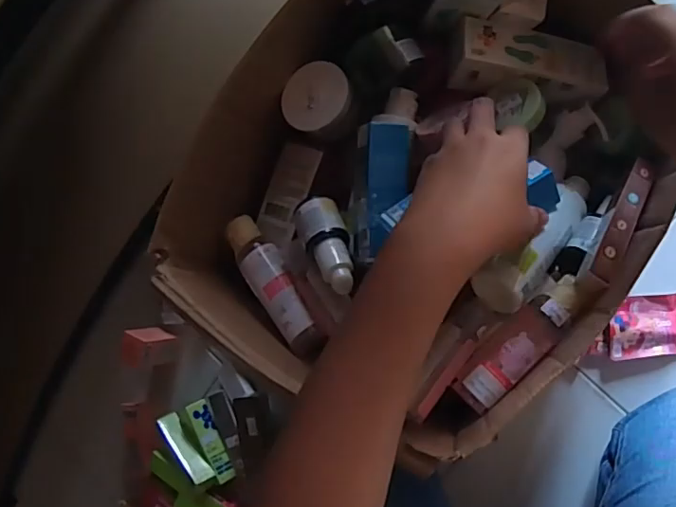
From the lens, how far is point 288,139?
536mm

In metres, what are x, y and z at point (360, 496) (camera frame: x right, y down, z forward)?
(0.007, 0.134, 0.310)

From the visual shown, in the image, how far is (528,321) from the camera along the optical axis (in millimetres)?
417

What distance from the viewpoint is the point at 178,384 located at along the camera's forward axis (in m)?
0.750

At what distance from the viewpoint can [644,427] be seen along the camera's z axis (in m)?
0.527

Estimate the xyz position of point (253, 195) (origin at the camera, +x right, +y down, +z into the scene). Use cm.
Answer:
(-7.9, -5.2, 52.5)

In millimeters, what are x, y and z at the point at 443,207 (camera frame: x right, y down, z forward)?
(62, -27, 340)

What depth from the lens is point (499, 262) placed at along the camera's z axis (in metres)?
0.405

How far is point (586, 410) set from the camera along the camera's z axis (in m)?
0.634

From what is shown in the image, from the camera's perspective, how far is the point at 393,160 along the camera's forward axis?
1.420ft

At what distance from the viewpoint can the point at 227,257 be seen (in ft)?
1.694

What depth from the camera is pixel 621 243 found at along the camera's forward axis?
1.271 feet
